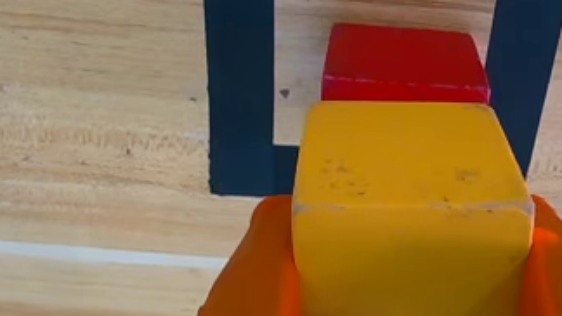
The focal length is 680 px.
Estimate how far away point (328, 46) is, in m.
0.178
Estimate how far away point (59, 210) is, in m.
0.229
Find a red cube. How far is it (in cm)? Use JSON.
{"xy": [372, 61], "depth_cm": 16.9}
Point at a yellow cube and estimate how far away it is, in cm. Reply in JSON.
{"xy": [411, 193], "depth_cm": 11.6}
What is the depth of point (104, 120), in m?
0.211
